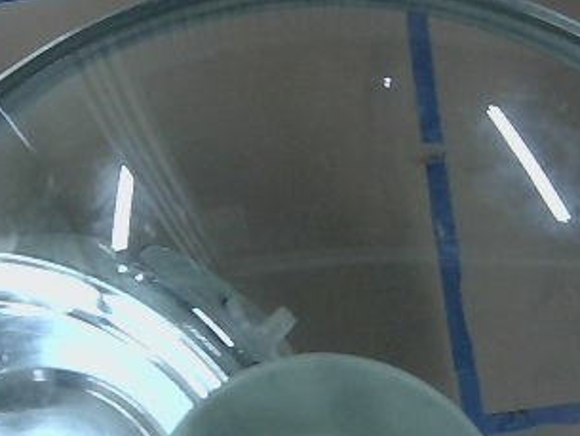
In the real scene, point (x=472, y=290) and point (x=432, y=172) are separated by 6cm, point to point.
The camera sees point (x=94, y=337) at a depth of 24cm.
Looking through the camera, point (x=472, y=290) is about 42cm away.
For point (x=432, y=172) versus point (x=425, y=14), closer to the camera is point (x=425, y=14).
